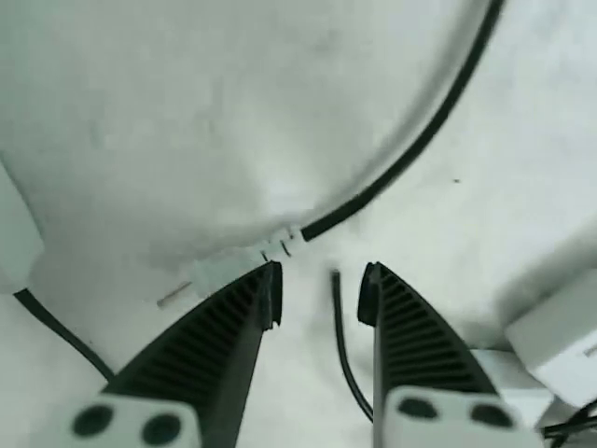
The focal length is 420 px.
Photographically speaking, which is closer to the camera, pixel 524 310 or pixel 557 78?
pixel 557 78

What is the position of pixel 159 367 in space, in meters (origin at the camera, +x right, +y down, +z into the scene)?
(-0.030, 0.029, 0.086)

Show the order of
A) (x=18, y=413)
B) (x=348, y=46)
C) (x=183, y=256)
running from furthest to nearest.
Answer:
(x=18, y=413), (x=183, y=256), (x=348, y=46)

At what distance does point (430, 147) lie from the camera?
4.86 inches

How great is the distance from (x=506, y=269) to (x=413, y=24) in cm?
8.6

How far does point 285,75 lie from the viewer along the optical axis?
0.374 feet

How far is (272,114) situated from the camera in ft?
0.39

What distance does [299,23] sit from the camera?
4.26 inches

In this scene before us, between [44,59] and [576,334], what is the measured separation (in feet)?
0.57

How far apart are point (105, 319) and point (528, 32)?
0.533 ft

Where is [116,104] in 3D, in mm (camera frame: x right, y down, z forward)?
(-53, -33, 118)

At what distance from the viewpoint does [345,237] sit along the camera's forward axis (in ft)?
0.45

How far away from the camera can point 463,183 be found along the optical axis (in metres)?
0.13

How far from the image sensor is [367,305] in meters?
0.12

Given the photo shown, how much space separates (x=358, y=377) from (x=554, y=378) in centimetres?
6.9

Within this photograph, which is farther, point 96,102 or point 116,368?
point 116,368

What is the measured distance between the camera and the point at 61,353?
16.3cm
